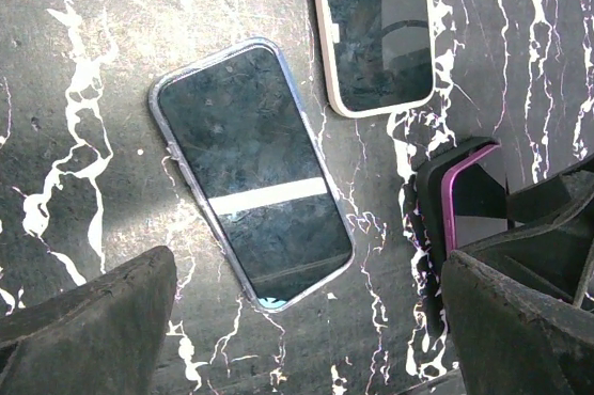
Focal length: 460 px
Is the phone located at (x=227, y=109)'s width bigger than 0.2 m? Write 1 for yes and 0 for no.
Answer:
0
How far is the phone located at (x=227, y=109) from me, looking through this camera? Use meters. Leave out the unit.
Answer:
0.245
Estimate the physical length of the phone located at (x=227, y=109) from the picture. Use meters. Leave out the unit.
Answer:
0.149
